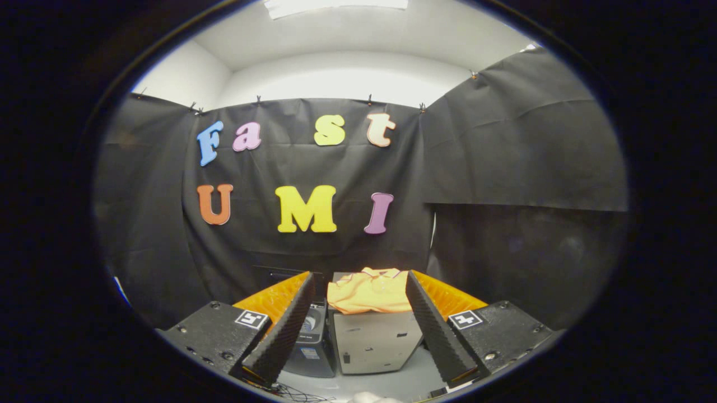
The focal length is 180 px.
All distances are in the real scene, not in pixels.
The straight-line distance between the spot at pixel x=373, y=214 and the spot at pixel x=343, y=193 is 24.2 cm.
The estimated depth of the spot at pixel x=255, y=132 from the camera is 88.9 cm.
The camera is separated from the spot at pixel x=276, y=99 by 90.7 cm.
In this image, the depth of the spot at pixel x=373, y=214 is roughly 114.5 cm.
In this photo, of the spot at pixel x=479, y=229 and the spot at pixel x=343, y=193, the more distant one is the spot at pixel x=343, y=193.
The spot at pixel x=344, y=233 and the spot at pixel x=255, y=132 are 94.0 cm apart.
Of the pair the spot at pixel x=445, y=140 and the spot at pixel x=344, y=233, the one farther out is the spot at pixel x=344, y=233.
